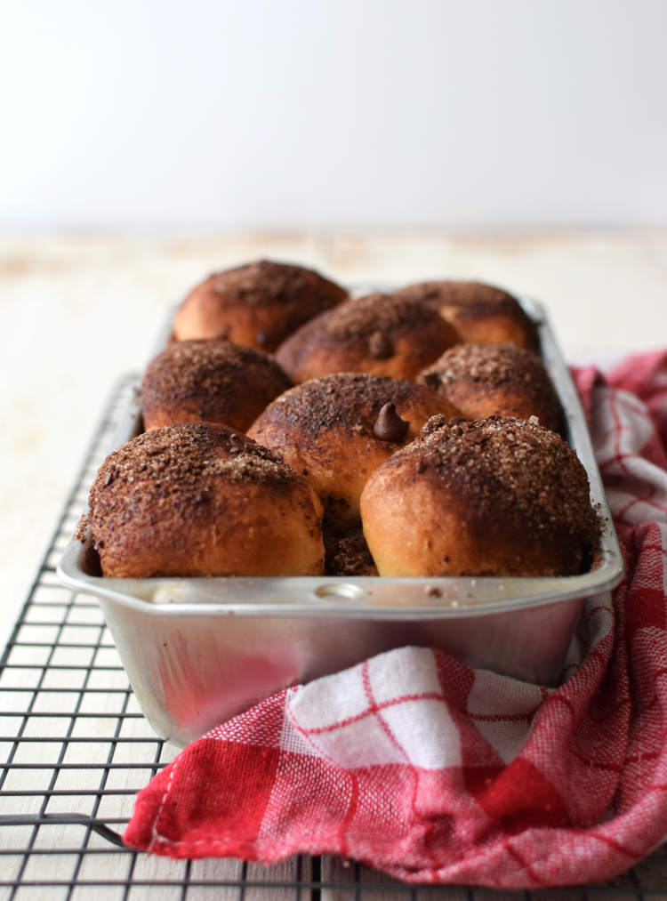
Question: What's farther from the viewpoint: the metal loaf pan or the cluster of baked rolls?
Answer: The cluster of baked rolls.

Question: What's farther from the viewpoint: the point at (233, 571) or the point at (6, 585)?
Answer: The point at (6, 585).

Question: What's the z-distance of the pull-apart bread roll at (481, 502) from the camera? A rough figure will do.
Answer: Around 30 cm.

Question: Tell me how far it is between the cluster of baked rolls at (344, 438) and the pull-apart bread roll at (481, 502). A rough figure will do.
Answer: Around 5 cm.

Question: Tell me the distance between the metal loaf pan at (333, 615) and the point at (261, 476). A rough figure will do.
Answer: Around 4 cm.

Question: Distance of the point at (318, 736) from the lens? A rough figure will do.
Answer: Around 29 cm.

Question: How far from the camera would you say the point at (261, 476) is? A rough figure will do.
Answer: Around 31 cm.

